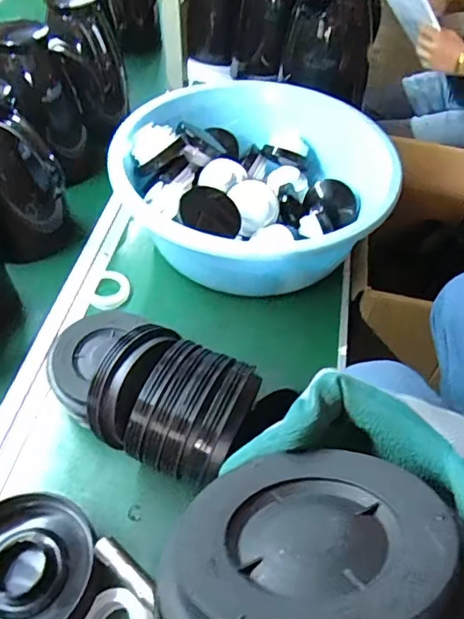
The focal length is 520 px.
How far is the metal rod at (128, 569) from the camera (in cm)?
41.8
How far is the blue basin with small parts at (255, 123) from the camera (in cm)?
72.0
